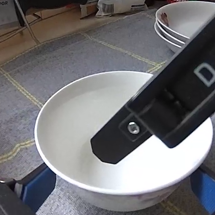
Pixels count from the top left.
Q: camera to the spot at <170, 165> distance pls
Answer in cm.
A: Roughly 15.9 centimeters.
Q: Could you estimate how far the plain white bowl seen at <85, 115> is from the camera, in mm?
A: Depth: 185 millimeters.
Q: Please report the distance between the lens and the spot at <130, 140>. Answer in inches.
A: The spot at <130, 140> sits about 3.9 inches away.
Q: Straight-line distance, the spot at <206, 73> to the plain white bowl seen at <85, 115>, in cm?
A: Close to 13.1 centimeters.
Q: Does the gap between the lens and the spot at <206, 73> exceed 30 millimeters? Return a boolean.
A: True
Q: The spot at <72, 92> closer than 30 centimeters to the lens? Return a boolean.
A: True
